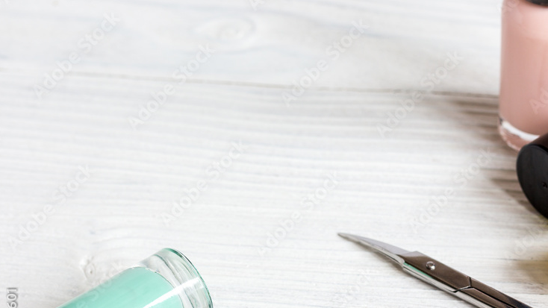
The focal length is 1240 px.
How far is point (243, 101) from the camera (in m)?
0.372
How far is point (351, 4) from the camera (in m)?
0.403
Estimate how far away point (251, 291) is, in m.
0.317
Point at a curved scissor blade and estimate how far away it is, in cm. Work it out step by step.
Pixel: (378, 247)
Edges: (338, 233), (404, 257)
Apparent size = √((404 - 338)² + (257 - 233)²) = 70 px
Actual size ≈ 1.8 cm
Depth = focal length · actual size / apparent size = 1240 · 1.8 / 70 = 31.9 cm
